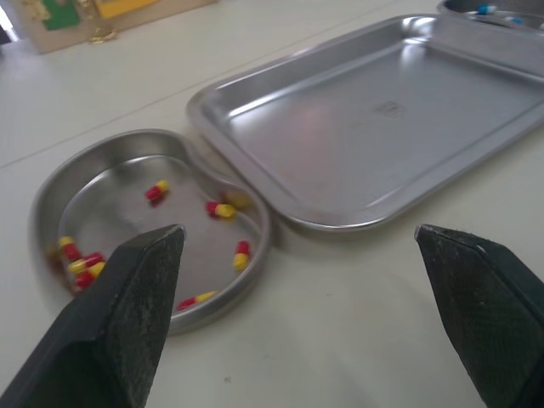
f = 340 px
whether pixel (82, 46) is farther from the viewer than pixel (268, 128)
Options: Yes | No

Yes

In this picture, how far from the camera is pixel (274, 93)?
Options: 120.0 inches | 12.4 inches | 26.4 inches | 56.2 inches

12.4 inches

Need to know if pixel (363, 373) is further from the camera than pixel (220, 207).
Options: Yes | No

No

